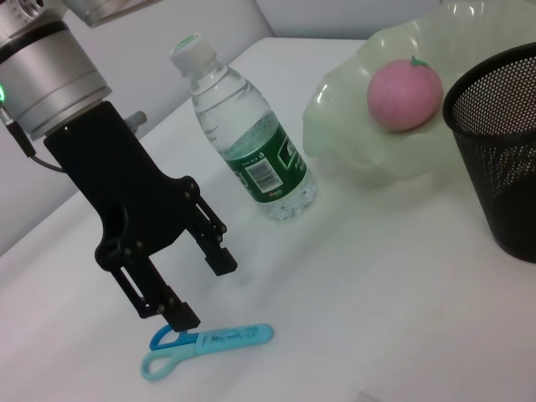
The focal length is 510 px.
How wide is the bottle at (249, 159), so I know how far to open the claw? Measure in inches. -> 2.3 in
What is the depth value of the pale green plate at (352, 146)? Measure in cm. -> 47.5 cm
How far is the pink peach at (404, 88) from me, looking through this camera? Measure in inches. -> 17.2 in
